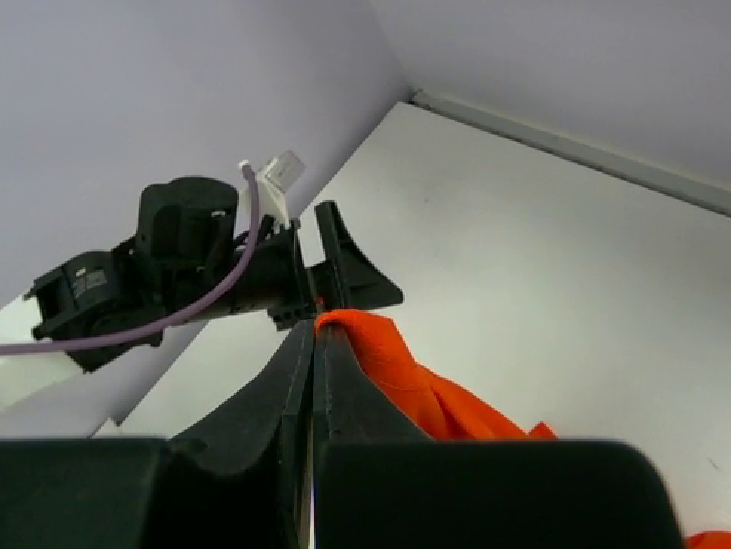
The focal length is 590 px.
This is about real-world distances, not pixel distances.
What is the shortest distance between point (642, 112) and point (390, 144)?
38.5 centimetres

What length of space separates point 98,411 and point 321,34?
0.666 metres

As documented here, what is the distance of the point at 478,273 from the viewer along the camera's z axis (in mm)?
748

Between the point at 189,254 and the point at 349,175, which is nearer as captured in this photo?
the point at 189,254

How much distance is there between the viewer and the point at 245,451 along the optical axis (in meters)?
0.069

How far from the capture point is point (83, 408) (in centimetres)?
88.1

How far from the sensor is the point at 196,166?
805mm

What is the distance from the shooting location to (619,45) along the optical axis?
1.963 feet

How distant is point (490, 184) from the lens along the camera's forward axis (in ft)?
2.650

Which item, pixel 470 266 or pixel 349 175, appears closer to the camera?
pixel 470 266

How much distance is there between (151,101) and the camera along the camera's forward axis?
0.720m

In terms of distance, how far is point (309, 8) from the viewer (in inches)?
31.44

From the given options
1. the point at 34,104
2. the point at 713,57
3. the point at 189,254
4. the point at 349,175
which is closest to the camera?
the point at 189,254

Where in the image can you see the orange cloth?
(442, 399)

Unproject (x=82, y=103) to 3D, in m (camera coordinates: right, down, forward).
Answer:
(-0.335, -0.202, 0.668)

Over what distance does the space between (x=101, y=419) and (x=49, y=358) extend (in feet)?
1.811

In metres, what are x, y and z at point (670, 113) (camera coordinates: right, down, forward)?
(0.327, -0.172, 0.631)

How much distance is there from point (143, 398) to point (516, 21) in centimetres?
77.9
